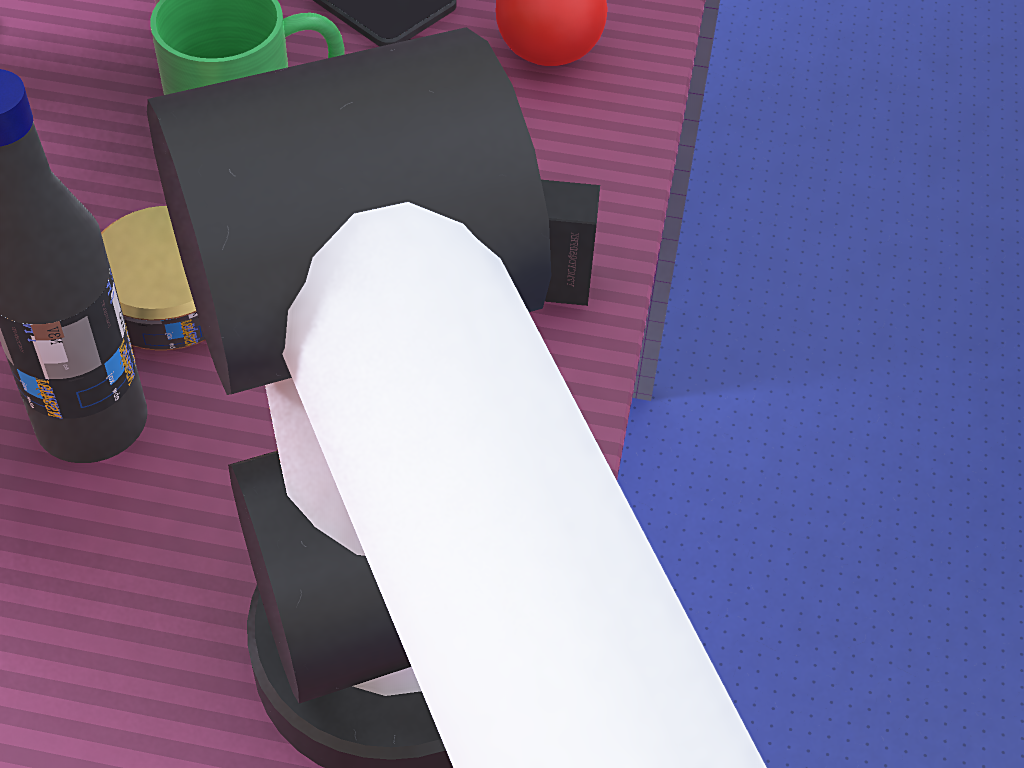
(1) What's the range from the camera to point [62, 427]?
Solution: Its depth is about 782 mm.
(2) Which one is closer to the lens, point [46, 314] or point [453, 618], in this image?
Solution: Point [453, 618] is closest.
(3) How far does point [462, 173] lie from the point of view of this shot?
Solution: The depth is 503 mm.
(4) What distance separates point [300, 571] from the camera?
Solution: About 606 mm from the camera.
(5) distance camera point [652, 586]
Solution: The depth is 441 mm.
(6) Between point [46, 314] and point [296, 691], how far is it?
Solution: Approximately 217 mm.
